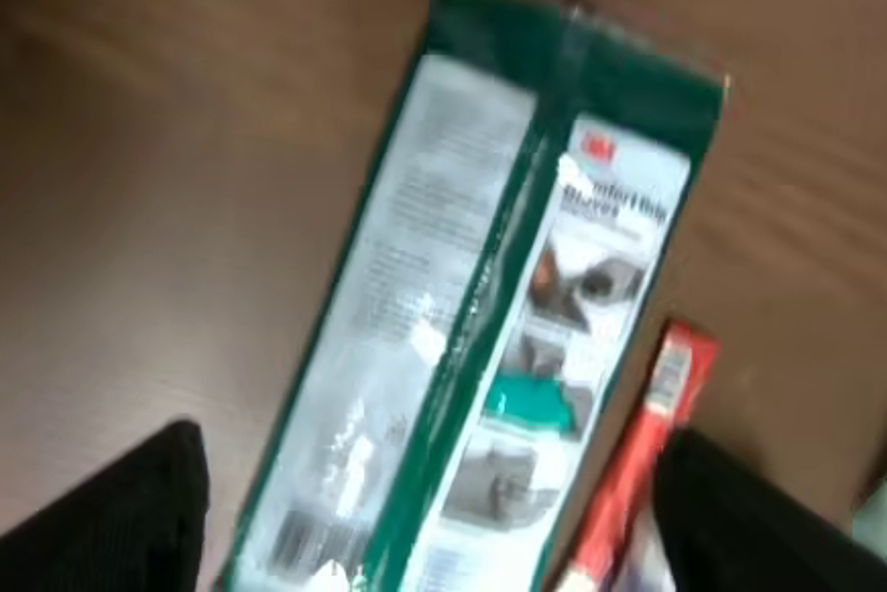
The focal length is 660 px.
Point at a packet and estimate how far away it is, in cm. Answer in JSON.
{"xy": [544, 145], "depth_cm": 27.8}
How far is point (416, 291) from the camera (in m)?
0.273
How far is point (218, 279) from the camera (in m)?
0.274
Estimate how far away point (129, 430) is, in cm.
27.3
